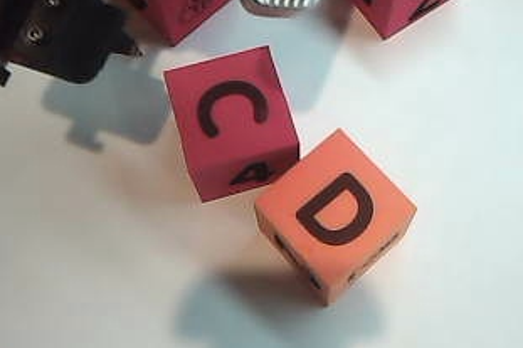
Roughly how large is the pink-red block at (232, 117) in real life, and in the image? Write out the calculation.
Real size ~ 6.5 cm
Edge pixels: (215, 57), (252, 187)
Size in the image = sqrt((252 - 215)**2 + (187 - 57)**2) = 135 px
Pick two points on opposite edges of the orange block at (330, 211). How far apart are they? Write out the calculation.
Real size ~ 5.4 cm
Edge pixels: (291, 168), (376, 261)
Size in the image = sqrt((376 - 291)**2 + (261 - 168)**2) = 126 px
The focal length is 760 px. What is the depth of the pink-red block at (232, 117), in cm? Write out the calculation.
Distance = focal length * real size / size in the image = 760 * 6.5 / 135 = 36.6 cm
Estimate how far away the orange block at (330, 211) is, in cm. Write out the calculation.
Distance = focal length * real size / size in the image = 760 * 5.4 / 126 = 32.6 cm
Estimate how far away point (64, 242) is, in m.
0.368
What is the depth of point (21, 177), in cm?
38.0
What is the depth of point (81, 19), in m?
0.249
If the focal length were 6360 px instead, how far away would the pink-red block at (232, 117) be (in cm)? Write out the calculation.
Distance = focal length * real size / size in the image = 6360 * 6.5 / 135 = 306.2 cm
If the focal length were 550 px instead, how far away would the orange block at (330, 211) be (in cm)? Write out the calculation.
Distance = focal length * real size / size in the image = 550 * 5.4 / 126 = 23.6 cm
